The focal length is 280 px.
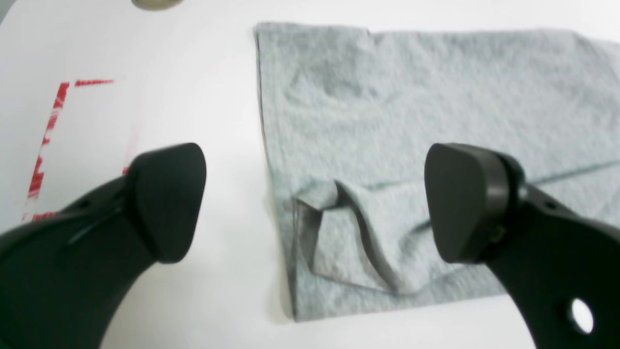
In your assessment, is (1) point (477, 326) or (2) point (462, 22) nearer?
(1) point (477, 326)

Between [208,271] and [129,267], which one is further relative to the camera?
[208,271]

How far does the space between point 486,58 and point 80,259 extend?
386 millimetres

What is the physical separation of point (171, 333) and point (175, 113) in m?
0.194

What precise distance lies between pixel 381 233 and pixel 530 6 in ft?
1.324

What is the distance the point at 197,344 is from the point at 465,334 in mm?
180

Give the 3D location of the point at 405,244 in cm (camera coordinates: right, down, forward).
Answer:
(7.3, 5.4, 21.1)

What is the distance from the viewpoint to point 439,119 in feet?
0.912

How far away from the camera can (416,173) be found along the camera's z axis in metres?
0.247

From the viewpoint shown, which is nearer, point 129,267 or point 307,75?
point 129,267

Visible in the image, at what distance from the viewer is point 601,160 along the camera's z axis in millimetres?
257

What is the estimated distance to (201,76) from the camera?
309 mm

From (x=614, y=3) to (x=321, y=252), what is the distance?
0.547 meters

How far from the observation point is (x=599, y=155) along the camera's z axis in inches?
10.24

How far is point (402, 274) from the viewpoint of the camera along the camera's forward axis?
0.657 ft

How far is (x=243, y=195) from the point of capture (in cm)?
23.7

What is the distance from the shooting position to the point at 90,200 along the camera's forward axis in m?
0.068

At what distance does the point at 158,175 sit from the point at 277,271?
0.487 feet

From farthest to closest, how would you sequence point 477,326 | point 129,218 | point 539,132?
1. point 539,132
2. point 477,326
3. point 129,218

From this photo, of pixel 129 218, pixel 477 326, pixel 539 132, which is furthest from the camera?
pixel 539 132

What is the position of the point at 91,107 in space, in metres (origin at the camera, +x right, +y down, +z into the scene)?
(-0.217, -0.067, 0.289)

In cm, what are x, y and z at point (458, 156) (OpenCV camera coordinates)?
(4.2, -0.5, 7.7)

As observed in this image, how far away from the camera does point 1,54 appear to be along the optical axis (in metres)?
0.331
